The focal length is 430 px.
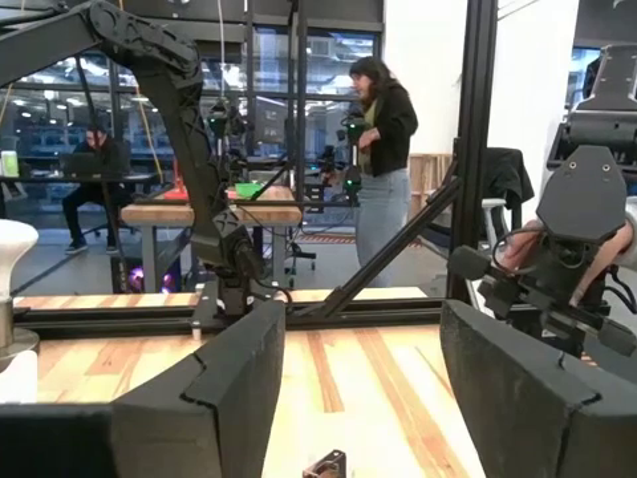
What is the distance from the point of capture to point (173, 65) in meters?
0.505

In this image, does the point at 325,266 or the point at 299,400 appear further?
the point at 325,266

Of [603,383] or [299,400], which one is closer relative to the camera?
[603,383]

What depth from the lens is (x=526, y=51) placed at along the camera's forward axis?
3.441 metres

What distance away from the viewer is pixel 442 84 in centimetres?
354.9

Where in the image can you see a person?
[380, 146]

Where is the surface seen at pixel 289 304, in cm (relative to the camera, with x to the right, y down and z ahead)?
(-4.5, 10.5, 68.9)

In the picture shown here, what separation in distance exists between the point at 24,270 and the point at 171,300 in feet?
10.772

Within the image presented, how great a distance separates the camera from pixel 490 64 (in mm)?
603

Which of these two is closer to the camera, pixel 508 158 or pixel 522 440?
pixel 522 440

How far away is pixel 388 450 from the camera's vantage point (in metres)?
0.398

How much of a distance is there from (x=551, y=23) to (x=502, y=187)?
1806 millimetres

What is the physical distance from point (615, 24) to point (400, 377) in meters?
4.564

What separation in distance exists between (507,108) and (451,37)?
2.420ft

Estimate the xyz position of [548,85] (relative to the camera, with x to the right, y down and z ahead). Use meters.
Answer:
(1.894, -1.259, 3.483)

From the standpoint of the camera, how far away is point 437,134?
3601 mm

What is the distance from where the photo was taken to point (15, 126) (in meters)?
3.610

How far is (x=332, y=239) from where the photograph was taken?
12.396ft
